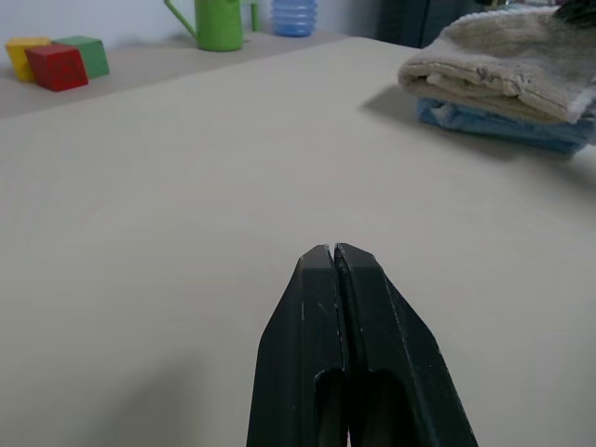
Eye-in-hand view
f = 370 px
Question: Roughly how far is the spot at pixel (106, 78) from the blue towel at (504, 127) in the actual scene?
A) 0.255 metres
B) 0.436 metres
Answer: B

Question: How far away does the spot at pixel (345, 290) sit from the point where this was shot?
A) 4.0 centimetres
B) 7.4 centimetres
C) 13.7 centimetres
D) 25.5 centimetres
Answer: B

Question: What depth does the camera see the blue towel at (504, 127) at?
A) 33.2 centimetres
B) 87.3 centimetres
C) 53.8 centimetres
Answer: A

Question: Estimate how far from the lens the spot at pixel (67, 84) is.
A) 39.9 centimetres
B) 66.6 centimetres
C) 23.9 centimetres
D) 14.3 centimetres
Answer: A

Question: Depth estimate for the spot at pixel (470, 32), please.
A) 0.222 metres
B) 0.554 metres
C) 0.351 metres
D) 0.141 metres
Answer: C

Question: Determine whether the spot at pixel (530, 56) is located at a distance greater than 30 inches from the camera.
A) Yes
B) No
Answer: B

